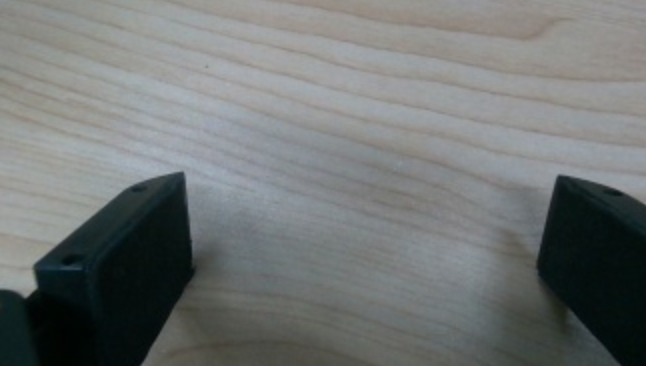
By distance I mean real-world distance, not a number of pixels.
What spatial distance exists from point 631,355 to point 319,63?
0.100 m

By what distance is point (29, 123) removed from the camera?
120 millimetres

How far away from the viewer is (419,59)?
0.129 metres

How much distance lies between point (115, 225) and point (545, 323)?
88mm

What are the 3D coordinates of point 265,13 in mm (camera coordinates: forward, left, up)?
(138, 18, 54)

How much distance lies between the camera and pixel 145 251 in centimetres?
7.0

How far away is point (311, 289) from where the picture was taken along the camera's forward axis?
9.8cm

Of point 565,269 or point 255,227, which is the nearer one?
point 565,269

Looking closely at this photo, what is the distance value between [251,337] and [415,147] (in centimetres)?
6.2

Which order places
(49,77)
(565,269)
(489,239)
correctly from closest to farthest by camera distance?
1. (565,269)
2. (489,239)
3. (49,77)

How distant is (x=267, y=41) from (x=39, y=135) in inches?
2.73

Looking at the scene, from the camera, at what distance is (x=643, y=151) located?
0.114m

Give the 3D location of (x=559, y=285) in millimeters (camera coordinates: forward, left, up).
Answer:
(91, -50, -21)

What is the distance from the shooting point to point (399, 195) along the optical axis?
108 mm

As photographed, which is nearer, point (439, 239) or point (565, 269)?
point (565, 269)

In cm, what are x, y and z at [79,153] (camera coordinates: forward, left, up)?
(11.5, 6.5, 0.8)

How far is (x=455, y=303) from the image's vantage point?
96 mm

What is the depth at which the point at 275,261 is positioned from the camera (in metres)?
0.101

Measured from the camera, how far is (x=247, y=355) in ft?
0.301

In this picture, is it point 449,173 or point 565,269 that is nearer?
point 565,269

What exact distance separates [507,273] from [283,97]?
0.241 feet

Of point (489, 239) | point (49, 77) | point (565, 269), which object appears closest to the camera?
point (565, 269)

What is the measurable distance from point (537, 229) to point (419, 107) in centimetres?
4.4
